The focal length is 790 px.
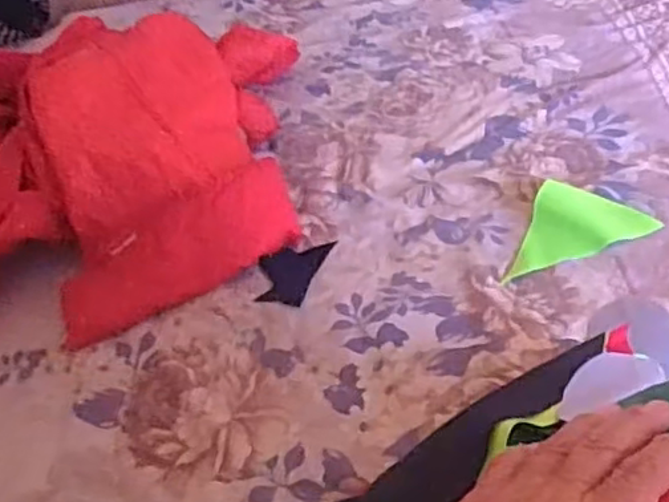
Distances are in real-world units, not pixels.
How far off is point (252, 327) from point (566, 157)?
17.21 inches

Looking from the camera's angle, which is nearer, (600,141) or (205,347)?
(205,347)

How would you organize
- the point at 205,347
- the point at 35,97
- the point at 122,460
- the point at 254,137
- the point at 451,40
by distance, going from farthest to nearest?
1. the point at 451,40
2. the point at 254,137
3. the point at 35,97
4. the point at 205,347
5. the point at 122,460

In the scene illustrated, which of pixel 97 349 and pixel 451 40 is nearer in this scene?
pixel 97 349

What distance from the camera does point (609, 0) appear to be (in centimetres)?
119.5

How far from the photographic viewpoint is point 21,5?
1.374m

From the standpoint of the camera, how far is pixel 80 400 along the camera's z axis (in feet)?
2.665

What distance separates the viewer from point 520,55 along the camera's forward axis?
1.136 meters

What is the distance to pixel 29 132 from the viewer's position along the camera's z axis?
0.928 metres

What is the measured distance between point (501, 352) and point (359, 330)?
0.149 meters

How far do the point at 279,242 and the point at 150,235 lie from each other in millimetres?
140

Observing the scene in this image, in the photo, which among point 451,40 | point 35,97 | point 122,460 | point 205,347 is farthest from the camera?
point 451,40

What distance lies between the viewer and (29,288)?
35.69 inches

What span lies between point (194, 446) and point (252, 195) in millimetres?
281

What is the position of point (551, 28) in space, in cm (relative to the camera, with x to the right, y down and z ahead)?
(33.1, -34.1, 116.9)

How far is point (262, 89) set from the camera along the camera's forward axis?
1129 millimetres

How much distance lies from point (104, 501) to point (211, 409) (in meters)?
0.118

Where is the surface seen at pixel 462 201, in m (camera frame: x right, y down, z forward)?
(0.154, -0.060, 0.935)

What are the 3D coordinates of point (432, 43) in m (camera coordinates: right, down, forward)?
(0.151, -0.321, 1.205)

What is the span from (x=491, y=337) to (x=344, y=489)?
20.7cm

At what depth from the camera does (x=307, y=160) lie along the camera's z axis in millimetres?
1039

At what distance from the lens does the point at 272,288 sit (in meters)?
0.879

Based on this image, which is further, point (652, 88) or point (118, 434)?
point (652, 88)
